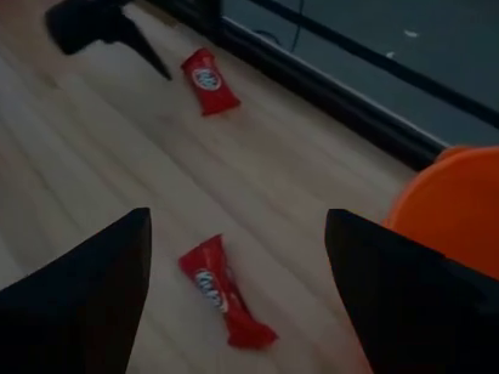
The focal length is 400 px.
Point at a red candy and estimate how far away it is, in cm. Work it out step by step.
Location: (204, 262)
Edge pixels: (198, 246), (255, 348)
Apparent size = √((255 − 198)² + (348 − 246)²) = 117 px
Physical size ≈ 7.3 cm
Depth = focal length × physical size ÷ apparent size = 400 × 7.3 ÷ 117 = 25.0 cm
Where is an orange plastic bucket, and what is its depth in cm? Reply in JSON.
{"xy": [495, 208], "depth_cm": 20.1}
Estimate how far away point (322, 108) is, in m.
0.353
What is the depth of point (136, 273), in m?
0.088
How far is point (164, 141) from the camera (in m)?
0.351
